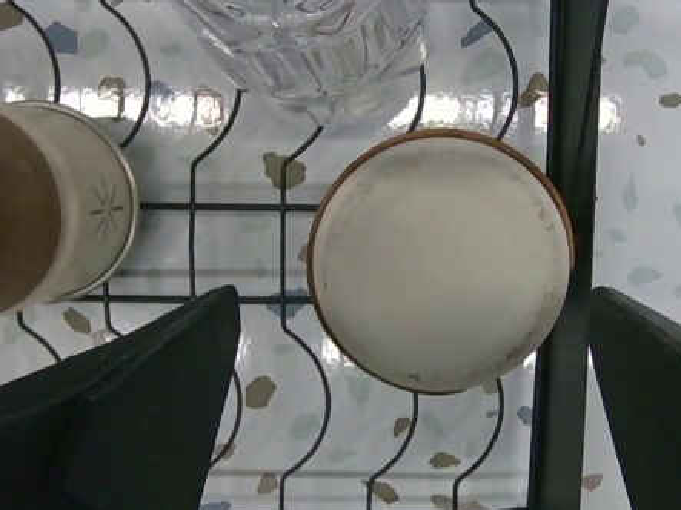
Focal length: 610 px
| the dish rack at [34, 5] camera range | 25.0 cm |
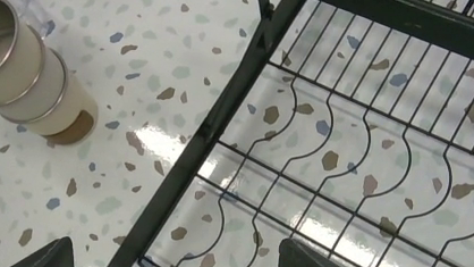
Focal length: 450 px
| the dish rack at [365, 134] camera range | 40.5 cm |
